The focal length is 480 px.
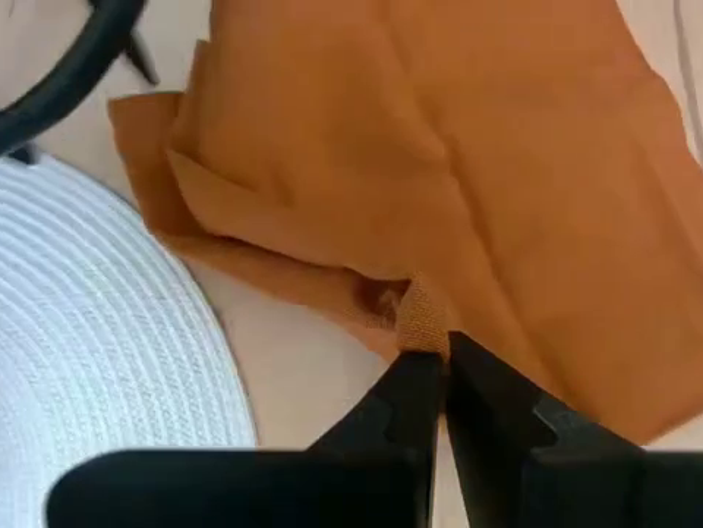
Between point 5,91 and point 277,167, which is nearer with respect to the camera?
point 277,167

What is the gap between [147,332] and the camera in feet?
0.687

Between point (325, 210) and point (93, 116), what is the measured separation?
13.1 centimetres

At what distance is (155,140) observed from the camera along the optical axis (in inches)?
8.44

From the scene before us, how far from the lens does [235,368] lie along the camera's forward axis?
7.97 inches

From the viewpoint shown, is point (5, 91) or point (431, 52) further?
point (5, 91)

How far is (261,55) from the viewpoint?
0.675 ft

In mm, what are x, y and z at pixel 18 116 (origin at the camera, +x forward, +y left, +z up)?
(83, 55, 24)

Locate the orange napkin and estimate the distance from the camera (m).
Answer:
[508, 191], 0.198 m

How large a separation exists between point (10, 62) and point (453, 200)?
23.0 cm

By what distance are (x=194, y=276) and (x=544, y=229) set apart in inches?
6.02

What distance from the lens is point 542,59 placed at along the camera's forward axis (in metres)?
0.210

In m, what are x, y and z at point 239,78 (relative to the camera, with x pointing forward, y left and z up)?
(0.204, 0.046, 0.078)

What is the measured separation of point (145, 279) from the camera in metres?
0.215

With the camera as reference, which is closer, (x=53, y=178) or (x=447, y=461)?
(x=447, y=461)

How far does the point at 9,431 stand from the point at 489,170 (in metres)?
0.226

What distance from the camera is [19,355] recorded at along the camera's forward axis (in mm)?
212

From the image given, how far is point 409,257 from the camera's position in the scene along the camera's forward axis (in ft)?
0.630
